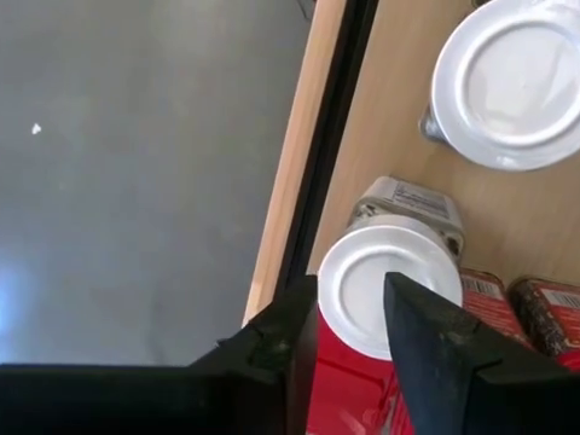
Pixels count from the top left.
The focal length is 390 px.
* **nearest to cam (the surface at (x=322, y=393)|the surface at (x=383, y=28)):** surface at (x=322, y=393)
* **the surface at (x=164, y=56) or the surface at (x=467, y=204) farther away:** surface at (x=164, y=56)
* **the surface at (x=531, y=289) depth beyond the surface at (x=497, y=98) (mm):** 92
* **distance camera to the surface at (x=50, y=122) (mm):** 1064
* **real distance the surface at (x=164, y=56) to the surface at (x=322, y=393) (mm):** 916
